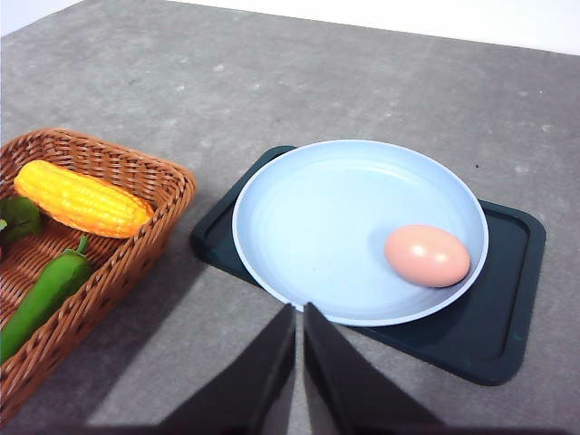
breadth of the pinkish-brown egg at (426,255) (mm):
57
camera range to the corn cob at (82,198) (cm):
32.5
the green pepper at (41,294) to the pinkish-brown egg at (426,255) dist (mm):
260
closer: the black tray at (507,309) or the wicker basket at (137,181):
black tray
